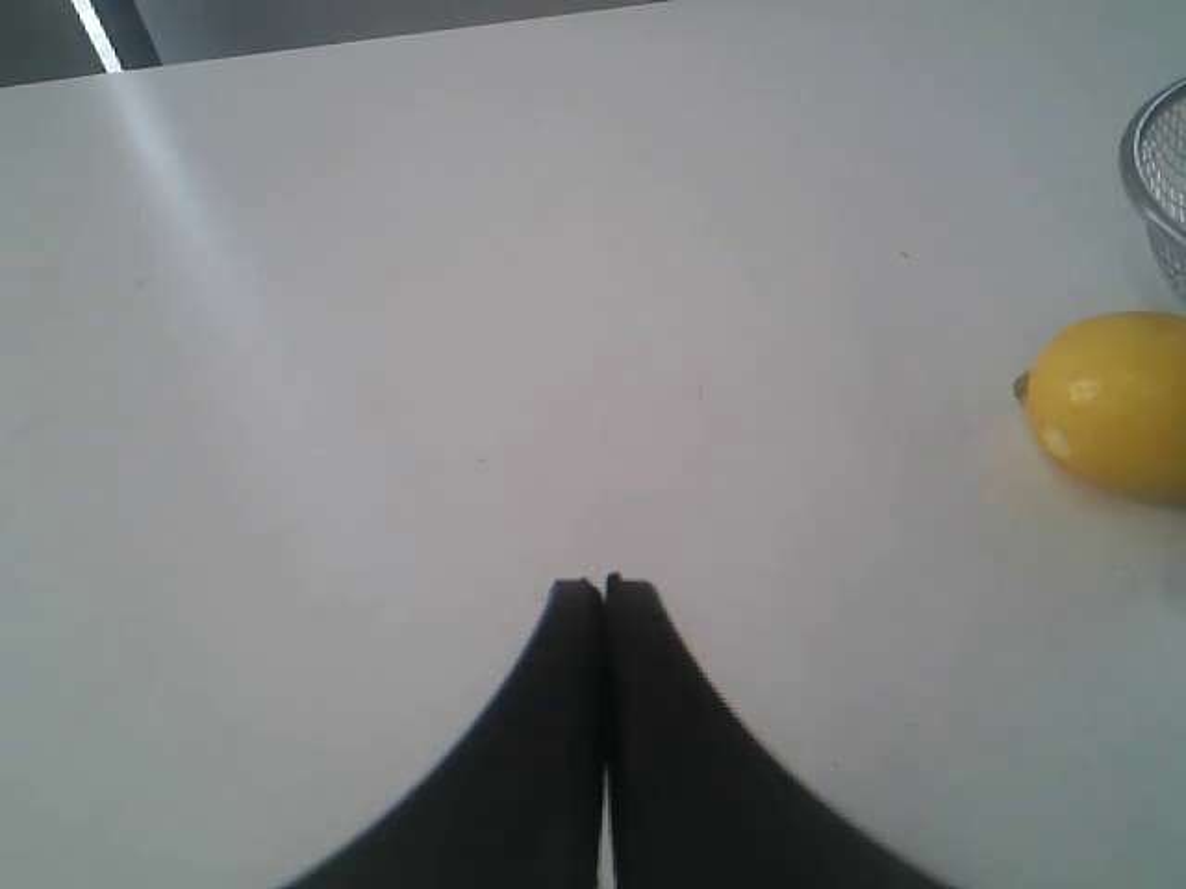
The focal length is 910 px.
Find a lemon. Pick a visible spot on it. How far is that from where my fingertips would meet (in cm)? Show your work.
Where the fingertips would meet: at (603, 646), depth ≈ 12.0 cm
Lemon: at (1101, 397), depth ≈ 26.3 cm
Forward = object depth − fingertip depth = 26.3 − 12.0 = 14.3 cm
Right of the fingertips ≈ 14.4 cm
Down from the fingertips ≈ -3.4 cm
Straight-line distance = √(forward² + right² + down²) = √(14.3² + 14.4² + (-3.4)²) = 20.6 cm
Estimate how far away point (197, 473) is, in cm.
34.2
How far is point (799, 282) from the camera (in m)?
0.389
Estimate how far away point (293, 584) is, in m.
0.296
